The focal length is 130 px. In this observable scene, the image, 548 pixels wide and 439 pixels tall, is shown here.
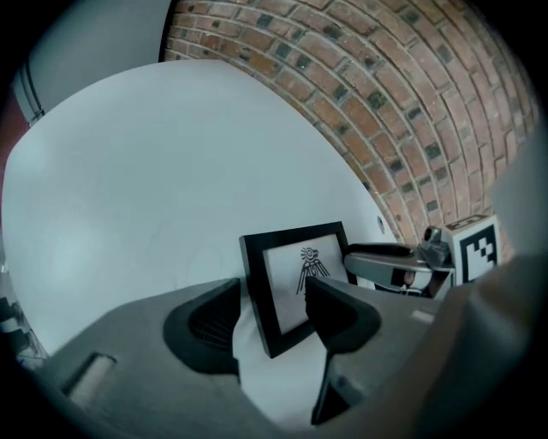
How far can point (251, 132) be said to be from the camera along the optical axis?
0.175m

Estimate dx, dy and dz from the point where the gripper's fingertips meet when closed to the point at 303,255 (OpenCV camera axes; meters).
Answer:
(0.025, -0.012, 0.029)

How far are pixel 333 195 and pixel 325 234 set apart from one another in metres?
0.102

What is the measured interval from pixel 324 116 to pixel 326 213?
0.282 metres

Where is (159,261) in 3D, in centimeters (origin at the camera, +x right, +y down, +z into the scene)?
(-9.1, 3.5, 8.0)

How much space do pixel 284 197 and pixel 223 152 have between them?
0.094 metres

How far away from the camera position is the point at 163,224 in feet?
0.293

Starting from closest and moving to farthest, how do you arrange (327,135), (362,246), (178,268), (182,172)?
(178,268)
(182,172)
(362,246)
(327,135)

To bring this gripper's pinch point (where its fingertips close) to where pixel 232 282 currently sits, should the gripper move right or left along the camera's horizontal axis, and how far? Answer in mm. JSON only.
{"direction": "left", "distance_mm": 35}

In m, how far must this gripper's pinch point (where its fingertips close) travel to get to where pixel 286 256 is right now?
0.023

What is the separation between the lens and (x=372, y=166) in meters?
0.311

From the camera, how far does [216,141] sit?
0.457ft

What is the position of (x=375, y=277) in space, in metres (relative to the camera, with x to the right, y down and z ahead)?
(0.116, 0.068, 0.117)

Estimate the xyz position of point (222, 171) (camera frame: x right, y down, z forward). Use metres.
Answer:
(-0.056, -0.050, 0.132)

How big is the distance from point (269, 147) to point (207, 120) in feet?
0.319

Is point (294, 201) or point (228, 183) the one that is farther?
point (294, 201)

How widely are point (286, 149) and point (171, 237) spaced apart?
20.2 centimetres

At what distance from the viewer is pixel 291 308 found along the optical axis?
4.39 inches

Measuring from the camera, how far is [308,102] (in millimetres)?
272

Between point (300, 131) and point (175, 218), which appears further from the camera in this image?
point (300, 131)

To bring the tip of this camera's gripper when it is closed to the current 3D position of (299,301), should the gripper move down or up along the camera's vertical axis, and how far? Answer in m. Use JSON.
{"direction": "down", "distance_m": 0.032}

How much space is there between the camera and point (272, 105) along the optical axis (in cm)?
24.1

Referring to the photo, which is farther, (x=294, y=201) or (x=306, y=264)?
(x=294, y=201)

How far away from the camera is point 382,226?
0.339 metres

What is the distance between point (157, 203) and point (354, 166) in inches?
17.66

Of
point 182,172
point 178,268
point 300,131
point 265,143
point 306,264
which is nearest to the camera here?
point 178,268

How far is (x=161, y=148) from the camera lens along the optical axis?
0.103m
